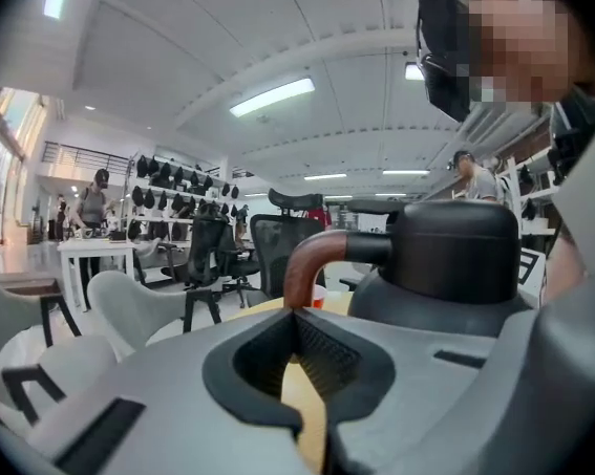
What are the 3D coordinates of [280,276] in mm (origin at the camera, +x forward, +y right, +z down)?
(935, -100, 235)

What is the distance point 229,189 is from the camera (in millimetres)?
2966

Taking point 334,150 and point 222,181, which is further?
point 334,150

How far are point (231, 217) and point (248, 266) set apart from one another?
5.466ft

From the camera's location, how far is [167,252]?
1297 millimetres

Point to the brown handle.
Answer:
(309, 259)

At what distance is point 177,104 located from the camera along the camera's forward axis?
5.553 ft

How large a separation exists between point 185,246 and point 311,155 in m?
3.582

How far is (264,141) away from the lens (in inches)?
126.27

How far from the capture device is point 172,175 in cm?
192.5

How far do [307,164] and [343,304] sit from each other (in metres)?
4.631

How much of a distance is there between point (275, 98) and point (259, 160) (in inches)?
108.87

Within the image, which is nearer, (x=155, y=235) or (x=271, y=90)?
(x=271, y=90)

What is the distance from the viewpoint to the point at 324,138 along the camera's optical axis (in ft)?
9.855

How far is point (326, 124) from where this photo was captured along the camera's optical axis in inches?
101.18

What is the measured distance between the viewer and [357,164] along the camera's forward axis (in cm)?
419.4

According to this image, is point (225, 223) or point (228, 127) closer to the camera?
point (225, 223)

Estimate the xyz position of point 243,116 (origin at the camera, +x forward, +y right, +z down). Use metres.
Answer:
(2.314, -0.951, -2.167)
